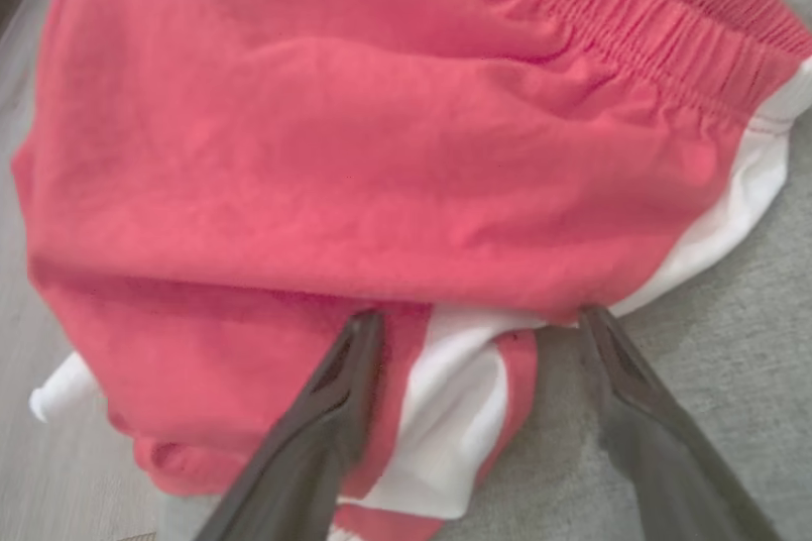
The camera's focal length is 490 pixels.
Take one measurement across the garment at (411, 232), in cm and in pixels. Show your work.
True size ≈ 15.8 cm
Edge pixels: (26, 232), (748, 232)
Apparent size = 748 − 26 = 722 px
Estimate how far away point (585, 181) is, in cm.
10.0
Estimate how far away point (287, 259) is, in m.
0.10
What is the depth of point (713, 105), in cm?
10.7
